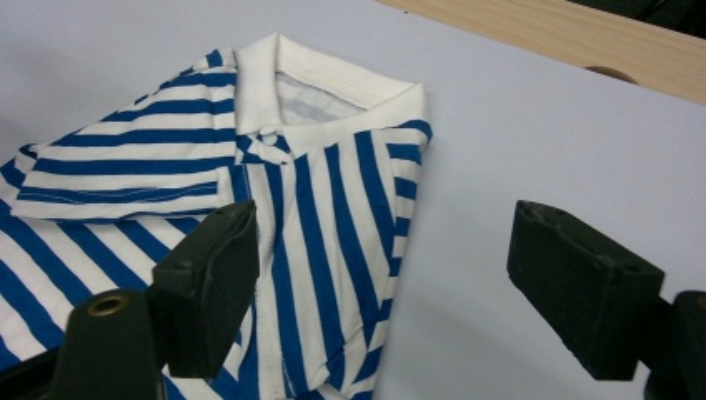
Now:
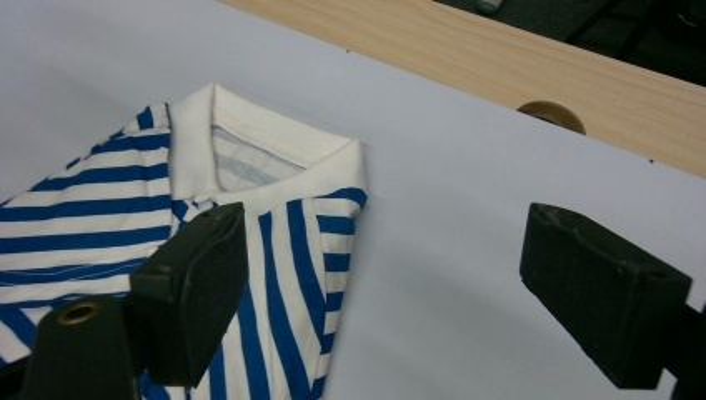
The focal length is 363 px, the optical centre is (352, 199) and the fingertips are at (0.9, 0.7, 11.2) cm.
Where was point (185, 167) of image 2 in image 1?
[250, 105]
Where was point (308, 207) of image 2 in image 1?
[378, 137]
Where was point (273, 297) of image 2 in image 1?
[342, 217]
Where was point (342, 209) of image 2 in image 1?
[412, 138]
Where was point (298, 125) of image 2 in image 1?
[361, 71]
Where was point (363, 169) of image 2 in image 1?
[427, 110]
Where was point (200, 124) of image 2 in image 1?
[265, 68]
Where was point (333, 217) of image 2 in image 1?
[404, 145]
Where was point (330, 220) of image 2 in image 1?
[400, 148]
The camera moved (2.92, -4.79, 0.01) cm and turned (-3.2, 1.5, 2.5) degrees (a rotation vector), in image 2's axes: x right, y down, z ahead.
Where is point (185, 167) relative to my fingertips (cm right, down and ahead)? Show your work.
Same point in image 1: (250, 105)
Lens distortion: small
With the camera's turn undone = (250, 105) rotated by (3.2, -1.5, -2.5) degrees = (233, 87)
Shift in y = 87 - 167 = -80 px
Pixels from centre = 87 - 199 = -112 px
Depth = (focal length * move down - pixels from centre * move ahead) / shift = (363 * (-4.79) - (-112) * 0.01) / (-80) = (-1738.77 - (-1.12)) / (-80) = -1737.65 / (-80) = 21.7 cm
Right of the camera = (x - centre x) * depth / focal length = (185 - 352) * 21.7 / 363 = -10.0 cm
Down from the camera = (y - centre y) * depth / focal length = (167 - 199) * 21.7 / 363 = -1.9 cm
From the fingertips = (right, down, depth) - fingertips = (-10.0, -1.9, 21.7) - (0.9, 0.7, 11.2) = (-10.9, -2.6, 10.5) cm
If I closed now, would that point be between the fingertips? no
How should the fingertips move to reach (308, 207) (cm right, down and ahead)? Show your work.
Same point in image 1: (378, 137)
Lens distortion: small
With the camera's turn undone = (378, 137) rotated by (3.2, -1.5, -2.5) degrees = (366, 115)
Shift in y = 115 - 207 = -92 px
Pixels from centre = 115 - 199 = -84 px
Depth = (focal length * move down - pixels from centre * move ahead) / shift = (363 * (-4.79) - (-84) * 0.01) / (-92) = (-1738.77 - (-0.84)) / (-92) = -1737.93 / (-92) = 18.9 cm
Right of the camera = (x - centre x) * depth / focal length = (308 - 352) * 18.9 / 363 = -2.3 cm
Down from the camera = (y - centre y) * depth / focal length = (207 - 199) * 18.9 / 363 = 0.4 cm
From the fingertips = (right, down, depth) - fingertips = (-2.3, 0.4, 18.9) - (0.9, 0.7, 11.2) = (-3.2, -0.3, 7.7) cm
If I closed now, would that point be between the fingertips? no
